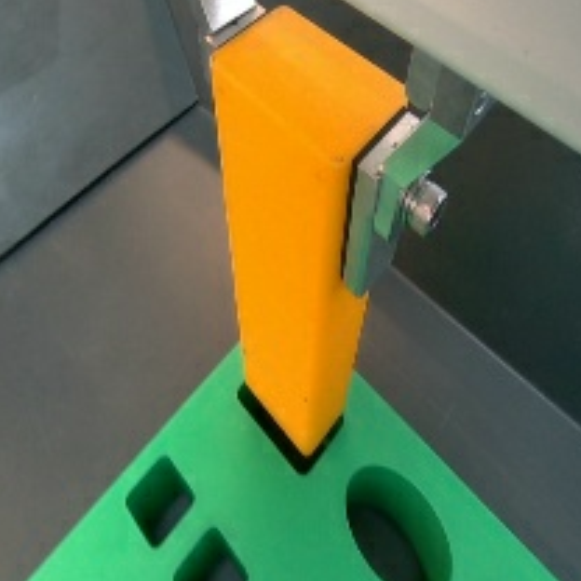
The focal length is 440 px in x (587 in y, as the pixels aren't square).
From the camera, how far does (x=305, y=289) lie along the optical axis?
14.0 cm

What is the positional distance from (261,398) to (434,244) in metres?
0.162

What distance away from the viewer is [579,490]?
0.268 meters

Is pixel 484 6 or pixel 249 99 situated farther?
pixel 249 99

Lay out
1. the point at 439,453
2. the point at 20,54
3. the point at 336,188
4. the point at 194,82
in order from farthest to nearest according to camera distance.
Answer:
the point at 194,82, the point at 20,54, the point at 439,453, the point at 336,188

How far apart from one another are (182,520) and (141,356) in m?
0.121

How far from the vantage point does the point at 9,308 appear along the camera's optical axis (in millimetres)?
324

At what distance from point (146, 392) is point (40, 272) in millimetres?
128

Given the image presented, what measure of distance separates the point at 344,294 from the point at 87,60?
1.123 feet

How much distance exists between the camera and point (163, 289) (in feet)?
1.091

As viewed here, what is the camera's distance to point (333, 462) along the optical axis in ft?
0.736

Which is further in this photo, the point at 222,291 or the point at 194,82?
the point at 194,82

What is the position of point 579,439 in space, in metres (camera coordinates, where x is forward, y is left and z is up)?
(0.282, -0.185, -0.072)

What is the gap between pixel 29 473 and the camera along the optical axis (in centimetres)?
26.8

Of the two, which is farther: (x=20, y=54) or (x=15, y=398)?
(x=20, y=54)

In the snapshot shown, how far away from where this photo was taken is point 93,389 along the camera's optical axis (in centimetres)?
29.4

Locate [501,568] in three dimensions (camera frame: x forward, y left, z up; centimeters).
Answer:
(20.2, -9.8, -9.7)

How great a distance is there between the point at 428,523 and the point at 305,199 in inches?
6.48

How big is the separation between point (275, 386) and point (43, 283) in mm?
233

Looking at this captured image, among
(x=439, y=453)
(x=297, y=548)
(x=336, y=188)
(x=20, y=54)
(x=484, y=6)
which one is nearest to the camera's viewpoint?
(x=484, y=6)

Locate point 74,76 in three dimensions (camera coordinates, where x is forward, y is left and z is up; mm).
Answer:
(373, 189, 140)

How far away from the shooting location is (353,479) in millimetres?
227

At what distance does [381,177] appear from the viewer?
0.104 meters
